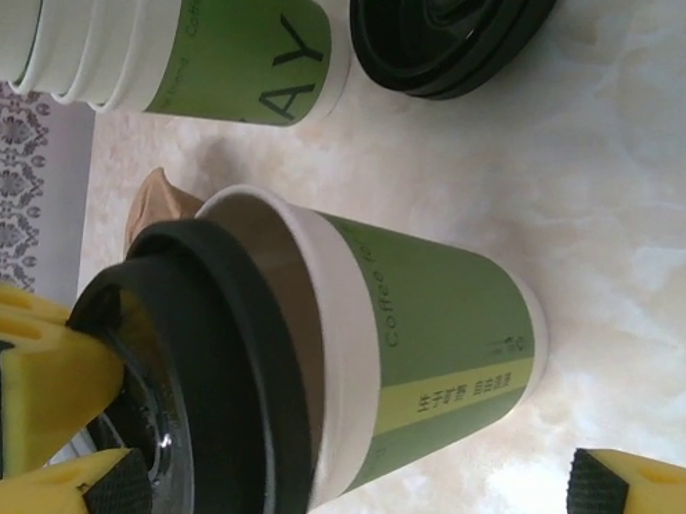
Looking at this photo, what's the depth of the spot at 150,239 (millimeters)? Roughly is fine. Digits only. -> 137
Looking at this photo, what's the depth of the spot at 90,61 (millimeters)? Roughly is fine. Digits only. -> 205
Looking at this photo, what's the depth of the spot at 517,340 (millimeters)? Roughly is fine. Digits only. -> 170
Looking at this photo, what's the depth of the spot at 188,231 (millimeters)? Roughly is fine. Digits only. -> 124
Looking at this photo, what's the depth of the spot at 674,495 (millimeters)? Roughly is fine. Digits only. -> 70
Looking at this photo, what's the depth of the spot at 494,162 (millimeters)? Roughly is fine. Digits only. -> 211
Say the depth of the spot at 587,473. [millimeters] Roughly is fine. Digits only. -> 85
